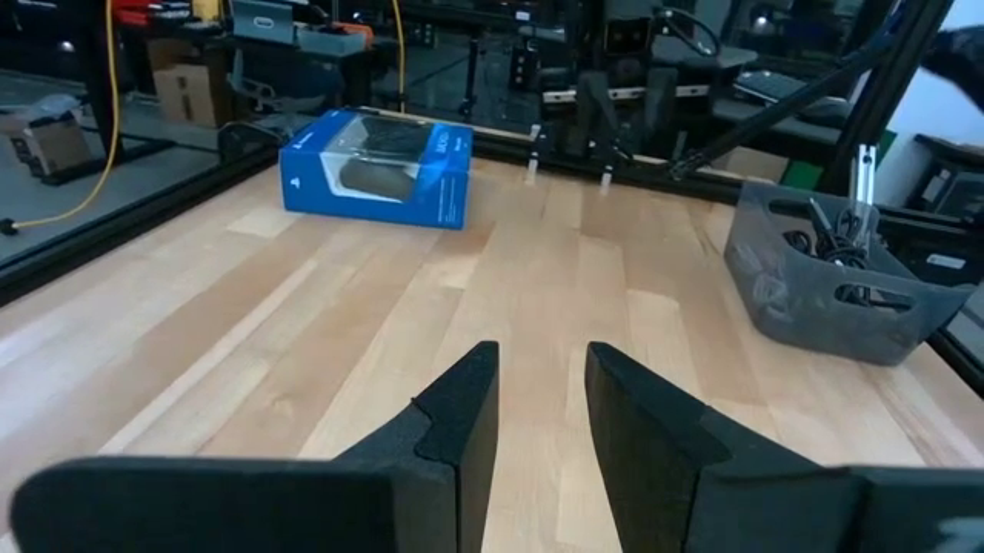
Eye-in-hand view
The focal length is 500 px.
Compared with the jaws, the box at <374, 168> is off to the left.
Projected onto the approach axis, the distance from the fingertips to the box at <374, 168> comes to 0.410 m.
